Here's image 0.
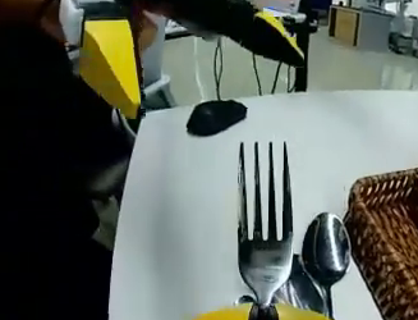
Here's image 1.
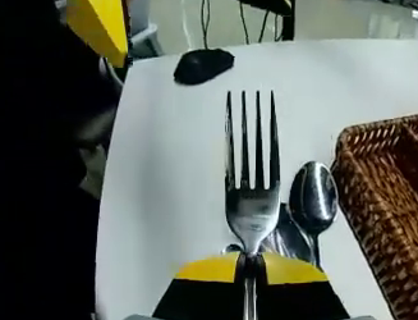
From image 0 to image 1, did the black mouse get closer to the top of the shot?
yes
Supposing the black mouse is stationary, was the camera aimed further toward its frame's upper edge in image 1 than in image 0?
no
